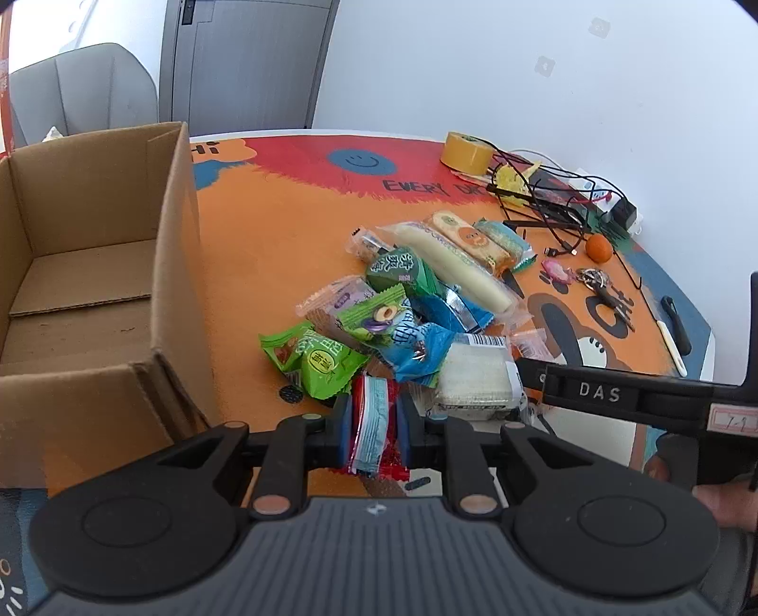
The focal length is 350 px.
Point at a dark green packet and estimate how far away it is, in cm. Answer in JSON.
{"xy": [401, 266], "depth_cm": 23.5}
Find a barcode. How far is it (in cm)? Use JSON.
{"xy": [474, 339], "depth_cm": 21.8}
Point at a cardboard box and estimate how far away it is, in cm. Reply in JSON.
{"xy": [106, 377], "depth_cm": 6.9}
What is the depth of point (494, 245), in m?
0.317
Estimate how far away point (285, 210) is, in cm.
31.9
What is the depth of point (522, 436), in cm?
8.7
